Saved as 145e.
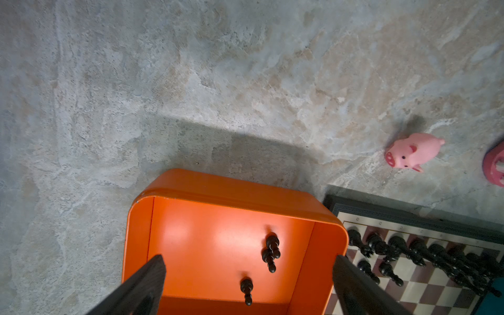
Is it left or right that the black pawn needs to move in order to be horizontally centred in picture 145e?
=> Left.
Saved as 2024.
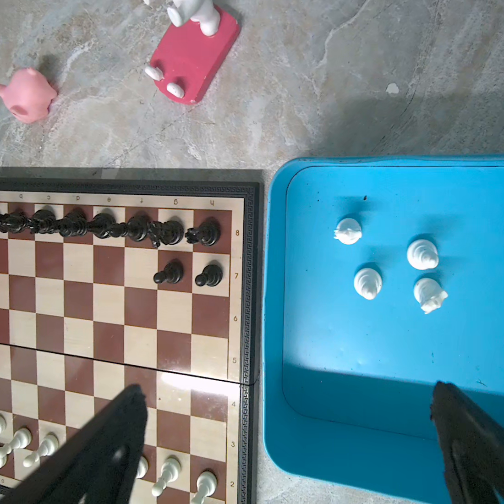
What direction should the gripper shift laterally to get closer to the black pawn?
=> Left.
